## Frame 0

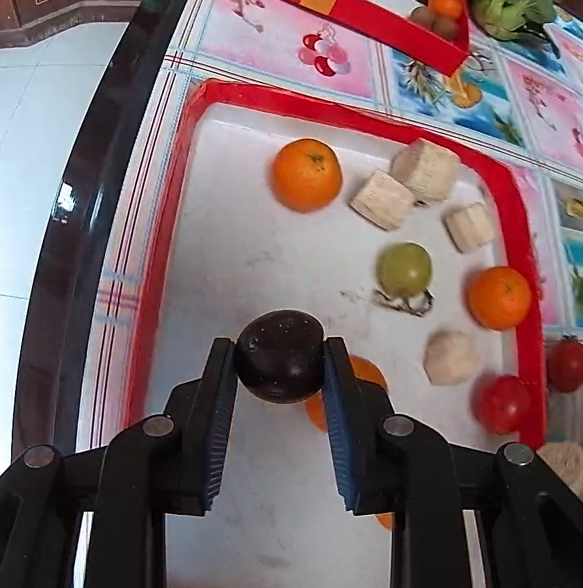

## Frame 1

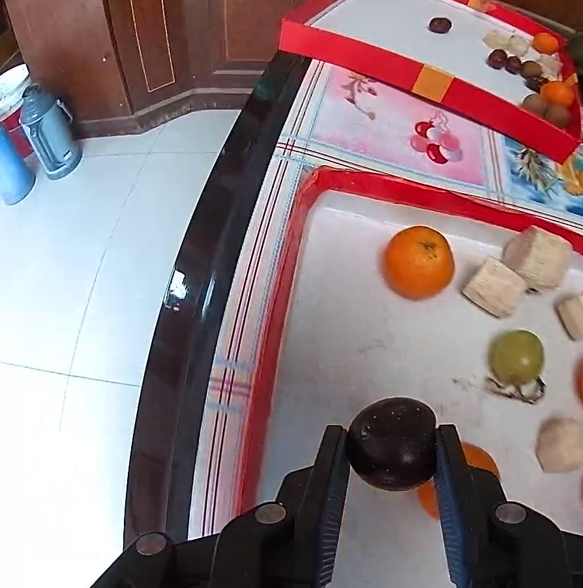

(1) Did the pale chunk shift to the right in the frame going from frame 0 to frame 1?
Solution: yes
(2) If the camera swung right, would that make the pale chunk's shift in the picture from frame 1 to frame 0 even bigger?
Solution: yes
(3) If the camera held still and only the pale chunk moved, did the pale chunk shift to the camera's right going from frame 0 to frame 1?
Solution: yes
